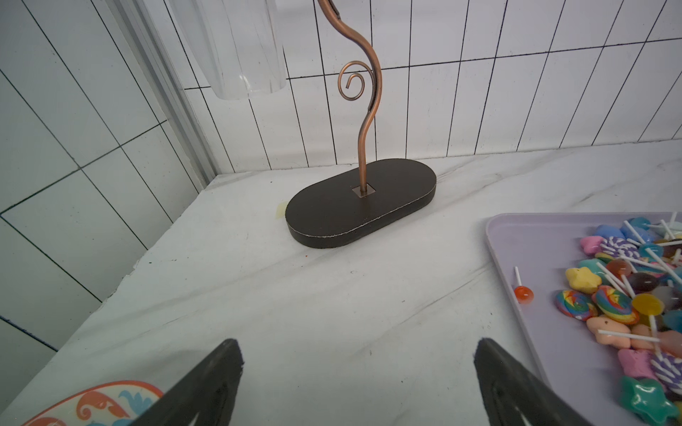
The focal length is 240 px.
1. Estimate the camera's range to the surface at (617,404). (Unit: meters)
0.145
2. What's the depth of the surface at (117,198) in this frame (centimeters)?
32.7
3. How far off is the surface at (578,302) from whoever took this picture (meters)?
0.190
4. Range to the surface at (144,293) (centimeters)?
24.1
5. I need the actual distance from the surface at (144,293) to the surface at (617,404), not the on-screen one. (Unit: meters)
0.384
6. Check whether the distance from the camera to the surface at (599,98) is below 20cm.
Nope
